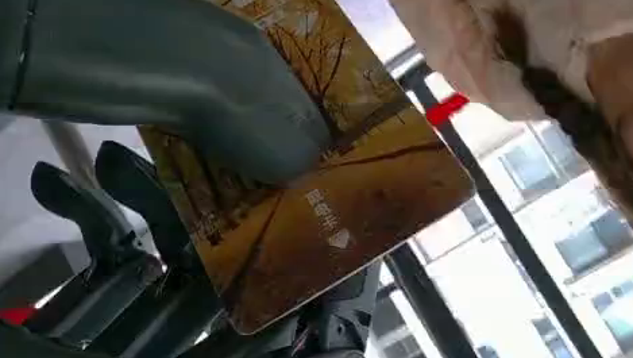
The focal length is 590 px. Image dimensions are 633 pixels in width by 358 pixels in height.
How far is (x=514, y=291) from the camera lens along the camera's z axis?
3.415 meters

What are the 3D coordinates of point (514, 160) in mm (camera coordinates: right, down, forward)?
(1176, -106, 3505)

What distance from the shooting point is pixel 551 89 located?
0.945m

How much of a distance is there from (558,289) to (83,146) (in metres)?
2.793

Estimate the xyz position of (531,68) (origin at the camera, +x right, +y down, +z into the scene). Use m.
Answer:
(0.342, -0.175, 0.957)

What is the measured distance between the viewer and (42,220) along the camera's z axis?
8.718ft

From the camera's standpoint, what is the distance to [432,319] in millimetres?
3528

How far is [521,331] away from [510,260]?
424mm

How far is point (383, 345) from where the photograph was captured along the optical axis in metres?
3.634

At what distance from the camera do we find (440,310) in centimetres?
353.2

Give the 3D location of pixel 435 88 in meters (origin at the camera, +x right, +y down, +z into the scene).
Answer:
(0.672, -0.505, 3.386)

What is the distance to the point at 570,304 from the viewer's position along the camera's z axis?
328.8cm

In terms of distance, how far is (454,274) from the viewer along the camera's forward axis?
139.67 inches

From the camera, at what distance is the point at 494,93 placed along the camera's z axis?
993 millimetres

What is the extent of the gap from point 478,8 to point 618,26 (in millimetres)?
223
